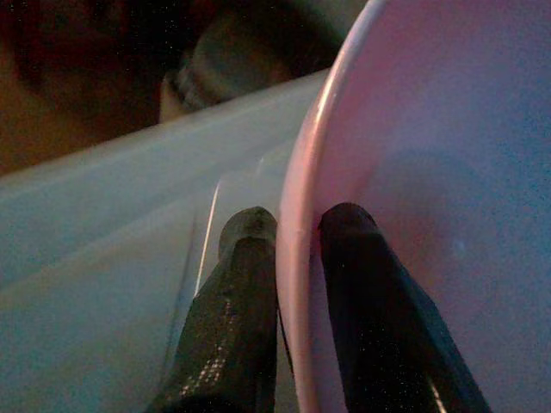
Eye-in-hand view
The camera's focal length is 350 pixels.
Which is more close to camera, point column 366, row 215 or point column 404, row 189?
point column 366, row 215

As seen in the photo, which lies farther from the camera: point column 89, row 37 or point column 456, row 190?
point column 89, row 37

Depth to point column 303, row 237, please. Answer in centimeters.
roughly 7.2 cm

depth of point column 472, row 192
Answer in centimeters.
roughly 12.7 cm

